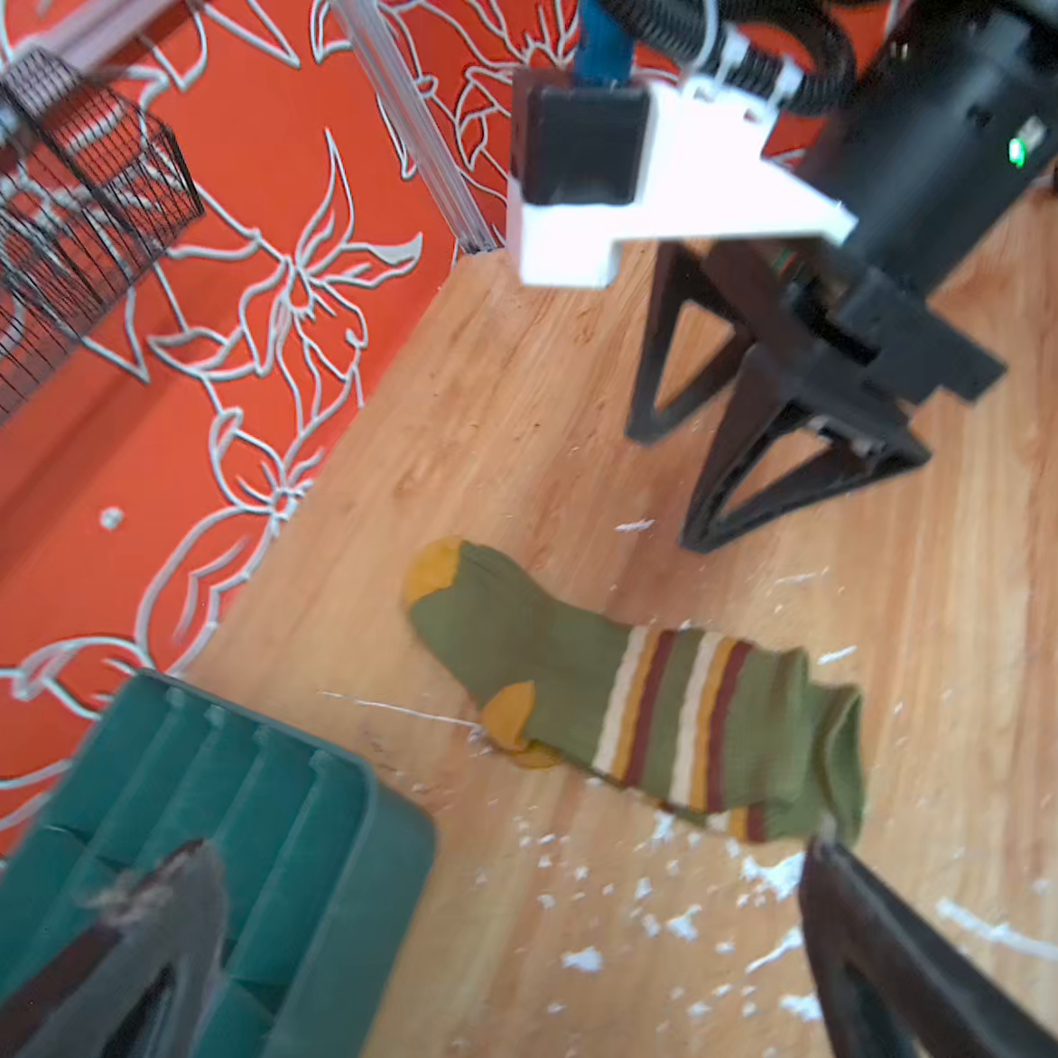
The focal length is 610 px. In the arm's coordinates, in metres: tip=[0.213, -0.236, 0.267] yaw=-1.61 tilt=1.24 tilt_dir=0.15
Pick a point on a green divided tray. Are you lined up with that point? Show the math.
Green divided tray: at (186, 769)
Where the gripper would land, going straight down: (777, 1019)
Offset right in the picture ~ -0.368 m
Offset up in the picture ~ 0.152 m
Picture right, in the arm's axes = (cos(yaw), sin(yaw)) = (cos(-1.61), sin(-1.61)) = (-0.039, -0.999)
Picture up, in the arm's axes = (-sin(yaw), cos(yaw)) = (0.999, -0.039)
Move = offset right * picture right + offset up * picture up = -0.368 * (-0.039, -0.999) + 0.152 * (0.999, -0.039) = (0.166, 0.362) m
Target = tip + move = (0.213, -0.236) + (0.166, 0.362) = (0.379, 0.126) m
Distance to move = sqrt(0.166**2 + 0.362**2) = 0.398 m
Lined up (within 0.02 m)? 0.398 >= 0.02, so no
